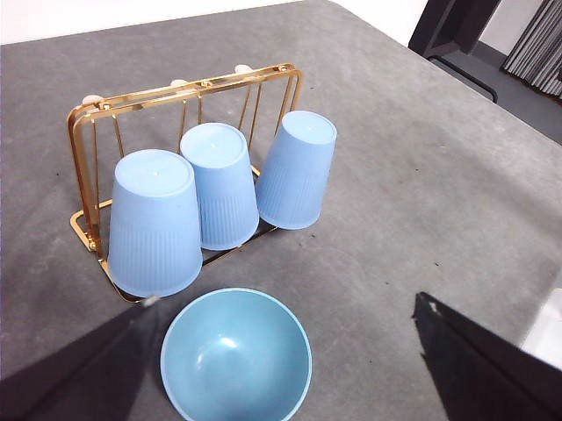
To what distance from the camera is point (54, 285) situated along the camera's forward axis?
14.98 inches

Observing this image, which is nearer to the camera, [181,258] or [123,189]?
[123,189]

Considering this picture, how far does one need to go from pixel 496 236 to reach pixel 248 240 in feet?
1.22

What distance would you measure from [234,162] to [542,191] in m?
0.61

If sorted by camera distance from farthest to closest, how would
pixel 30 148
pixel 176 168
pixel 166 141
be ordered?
pixel 166 141, pixel 30 148, pixel 176 168

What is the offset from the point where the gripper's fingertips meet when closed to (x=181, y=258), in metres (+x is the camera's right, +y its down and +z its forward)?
(-0.090, 0.010, 0.211)

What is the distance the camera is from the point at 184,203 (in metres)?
0.30

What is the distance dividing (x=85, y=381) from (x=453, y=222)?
1.893ft

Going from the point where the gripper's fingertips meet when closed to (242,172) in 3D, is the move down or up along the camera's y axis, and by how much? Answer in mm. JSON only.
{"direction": "up", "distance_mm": 64}

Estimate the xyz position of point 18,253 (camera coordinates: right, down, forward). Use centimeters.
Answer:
(-26.4, 4.1, 39.3)

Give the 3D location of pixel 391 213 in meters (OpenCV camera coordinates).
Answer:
(0.147, 0.004, 0.567)

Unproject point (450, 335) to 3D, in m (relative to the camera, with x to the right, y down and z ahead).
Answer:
(0.039, 0.030, 0.097)

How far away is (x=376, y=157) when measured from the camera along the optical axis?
64.9cm

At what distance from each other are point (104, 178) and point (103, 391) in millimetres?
438

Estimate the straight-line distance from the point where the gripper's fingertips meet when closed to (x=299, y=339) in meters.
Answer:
0.24

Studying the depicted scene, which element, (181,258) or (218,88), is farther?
(218,88)

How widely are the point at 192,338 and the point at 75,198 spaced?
0.23 m

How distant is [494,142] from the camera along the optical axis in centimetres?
77.5

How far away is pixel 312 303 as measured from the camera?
43.6 centimetres

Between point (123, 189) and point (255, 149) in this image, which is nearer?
point (123, 189)

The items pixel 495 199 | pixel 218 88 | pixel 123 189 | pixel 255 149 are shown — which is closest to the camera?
pixel 123 189

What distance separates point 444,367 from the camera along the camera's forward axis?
0.333 ft

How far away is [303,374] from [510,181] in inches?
21.93

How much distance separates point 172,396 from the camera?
0.29m

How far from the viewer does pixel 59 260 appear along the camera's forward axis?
0.40m

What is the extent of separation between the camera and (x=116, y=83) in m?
0.61

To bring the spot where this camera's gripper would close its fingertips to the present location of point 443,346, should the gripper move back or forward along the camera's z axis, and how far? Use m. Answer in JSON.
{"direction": "back", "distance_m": 0.022}
